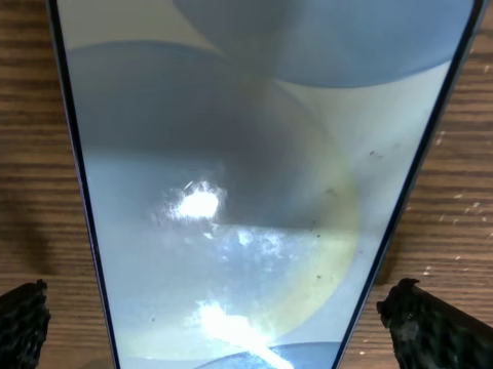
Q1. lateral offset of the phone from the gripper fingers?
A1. right: 1cm

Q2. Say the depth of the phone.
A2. 7cm

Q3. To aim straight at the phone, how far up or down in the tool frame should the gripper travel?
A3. up: 6cm

